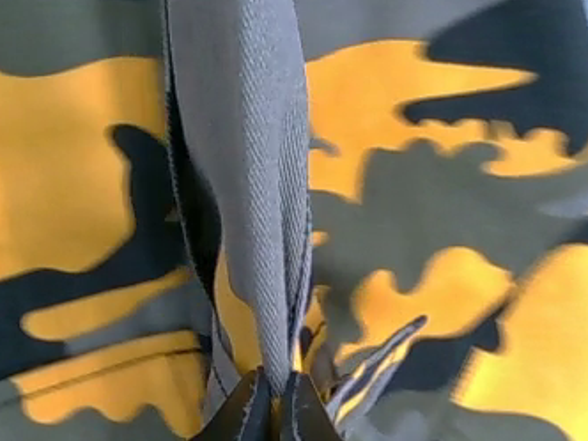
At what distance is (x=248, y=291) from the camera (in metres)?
0.153

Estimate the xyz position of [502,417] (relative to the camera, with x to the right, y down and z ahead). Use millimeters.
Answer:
(76, 72, 245)

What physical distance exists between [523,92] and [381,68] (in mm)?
47

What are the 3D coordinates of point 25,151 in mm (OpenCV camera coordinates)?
(-80, -20, 212)

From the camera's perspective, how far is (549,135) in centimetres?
23.2

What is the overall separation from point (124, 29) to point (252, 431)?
0.146 meters

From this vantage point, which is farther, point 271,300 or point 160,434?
point 160,434

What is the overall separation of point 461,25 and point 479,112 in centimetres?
2.8

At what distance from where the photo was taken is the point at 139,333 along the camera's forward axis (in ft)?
0.753

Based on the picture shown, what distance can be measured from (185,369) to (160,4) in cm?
11.5

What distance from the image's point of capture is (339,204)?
24.1cm

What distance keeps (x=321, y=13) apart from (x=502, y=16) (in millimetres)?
57

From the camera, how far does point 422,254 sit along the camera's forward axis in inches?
9.46

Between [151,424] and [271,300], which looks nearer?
[271,300]

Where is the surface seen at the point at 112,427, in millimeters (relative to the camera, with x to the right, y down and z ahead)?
(-61, 70, 227)

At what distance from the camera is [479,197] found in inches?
9.31

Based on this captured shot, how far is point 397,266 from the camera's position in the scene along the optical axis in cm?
24.1

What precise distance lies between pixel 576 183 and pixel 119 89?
15.1 centimetres

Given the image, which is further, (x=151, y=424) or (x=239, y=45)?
(x=151, y=424)

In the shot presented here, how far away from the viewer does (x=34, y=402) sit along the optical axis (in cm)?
22.4

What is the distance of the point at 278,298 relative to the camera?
0.151 m
